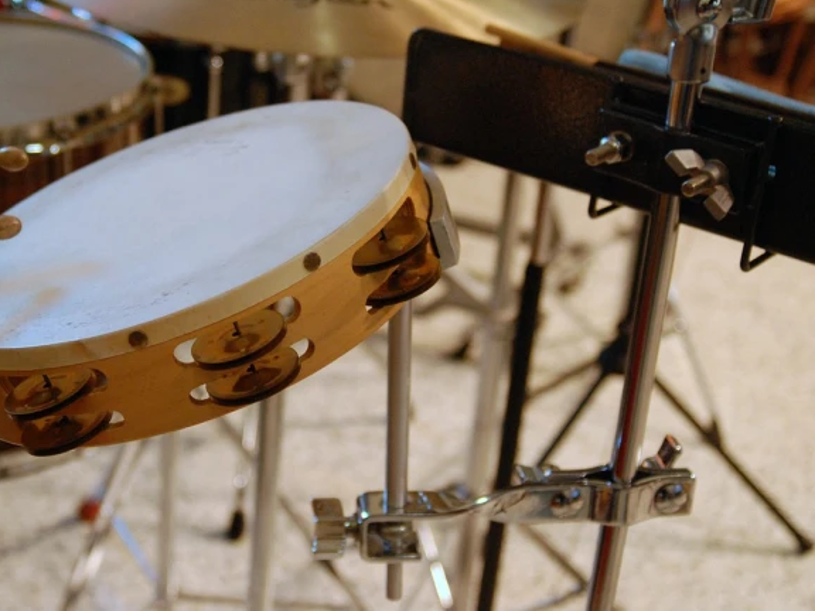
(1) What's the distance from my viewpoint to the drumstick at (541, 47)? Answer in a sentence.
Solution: From the viewpoint of this photo, the drumstick at (541, 47) is 1113 mm away.
